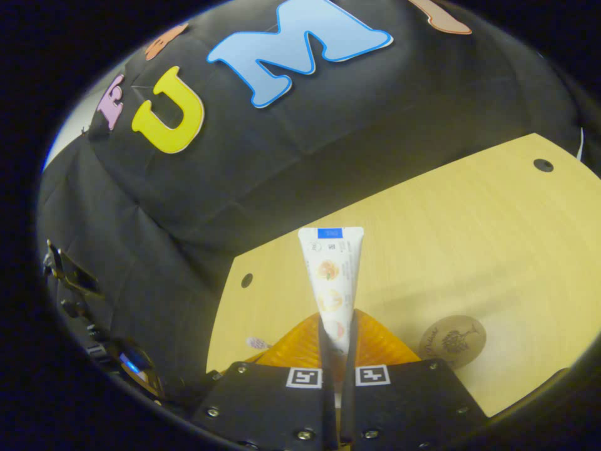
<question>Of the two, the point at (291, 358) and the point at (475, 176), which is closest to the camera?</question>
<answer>point at (291, 358)</answer>
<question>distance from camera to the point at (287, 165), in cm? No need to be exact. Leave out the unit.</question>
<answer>49</answer>
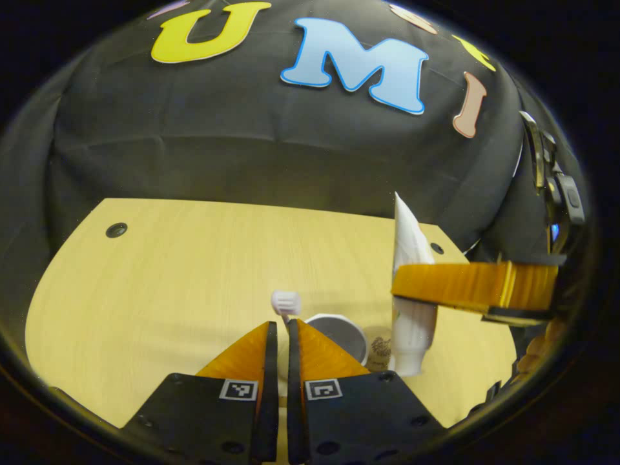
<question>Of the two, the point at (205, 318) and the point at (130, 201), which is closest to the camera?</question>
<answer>point at (205, 318)</answer>
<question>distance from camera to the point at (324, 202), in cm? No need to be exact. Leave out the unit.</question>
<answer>57</answer>
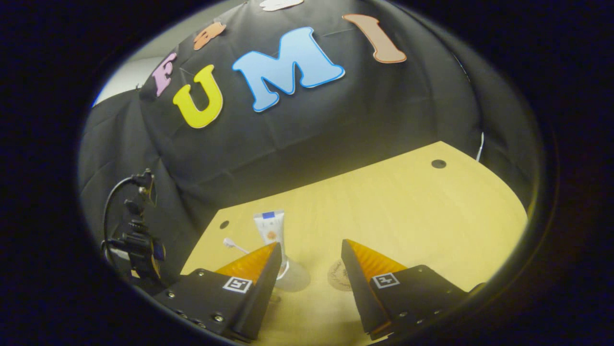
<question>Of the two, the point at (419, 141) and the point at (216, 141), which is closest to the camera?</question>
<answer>point at (419, 141)</answer>
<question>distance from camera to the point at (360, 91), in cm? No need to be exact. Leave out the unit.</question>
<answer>41</answer>
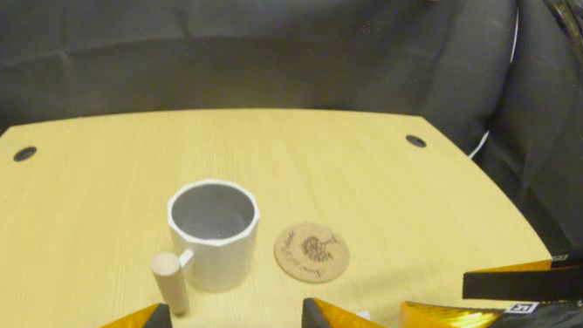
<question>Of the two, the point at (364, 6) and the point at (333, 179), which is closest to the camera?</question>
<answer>point at (333, 179)</answer>
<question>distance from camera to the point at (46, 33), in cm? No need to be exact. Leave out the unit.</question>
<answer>37</answer>
